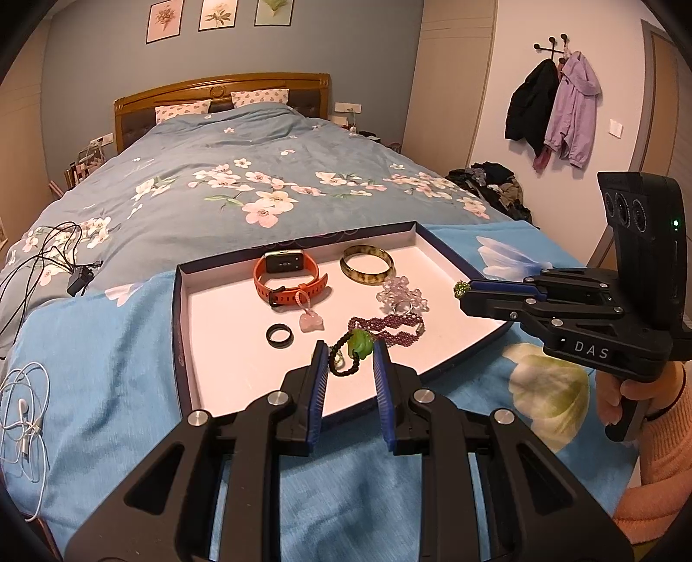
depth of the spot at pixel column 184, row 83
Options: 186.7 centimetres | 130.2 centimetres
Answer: 130.2 centimetres
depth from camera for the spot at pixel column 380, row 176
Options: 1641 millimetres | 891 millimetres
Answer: 891 millimetres
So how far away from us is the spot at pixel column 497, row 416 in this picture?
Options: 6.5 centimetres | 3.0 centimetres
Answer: 6.5 centimetres
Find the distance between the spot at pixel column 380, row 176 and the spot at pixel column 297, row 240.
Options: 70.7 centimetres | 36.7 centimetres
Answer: 70.7 centimetres
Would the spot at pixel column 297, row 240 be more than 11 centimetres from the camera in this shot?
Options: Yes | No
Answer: Yes
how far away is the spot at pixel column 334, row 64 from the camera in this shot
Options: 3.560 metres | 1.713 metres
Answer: 1.713 metres
